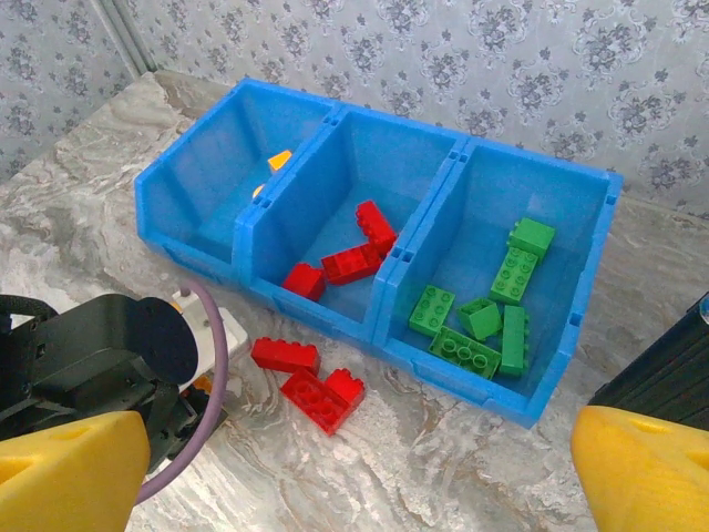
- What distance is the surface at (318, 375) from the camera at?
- Approx. 441 mm
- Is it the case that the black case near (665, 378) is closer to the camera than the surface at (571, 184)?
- Yes
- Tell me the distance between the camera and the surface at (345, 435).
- Approx. 406 mm
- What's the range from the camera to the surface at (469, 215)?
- Approx. 521 mm
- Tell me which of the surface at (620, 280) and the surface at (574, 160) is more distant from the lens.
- The surface at (574, 160)
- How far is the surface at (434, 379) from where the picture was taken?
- Approx. 387 mm
